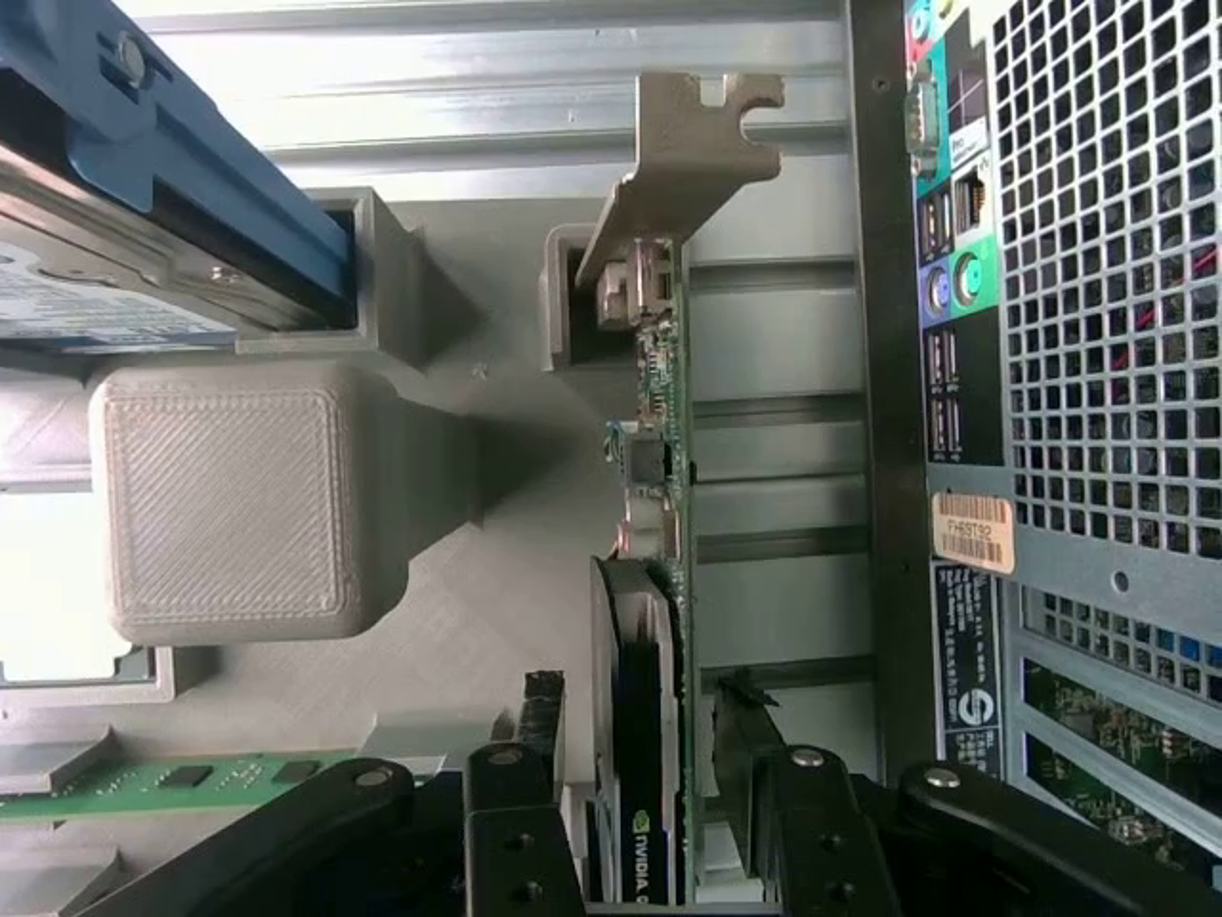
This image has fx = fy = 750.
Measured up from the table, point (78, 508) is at 17 mm.
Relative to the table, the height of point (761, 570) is 0 mm.
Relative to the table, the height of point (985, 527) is 46 mm.
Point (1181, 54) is 108 mm above the table.
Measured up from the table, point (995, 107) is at 60 mm.
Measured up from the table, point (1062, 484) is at 72 mm.
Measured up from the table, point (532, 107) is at 0 mm.
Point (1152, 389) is 96 mm above the table.
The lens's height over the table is 219 mm.
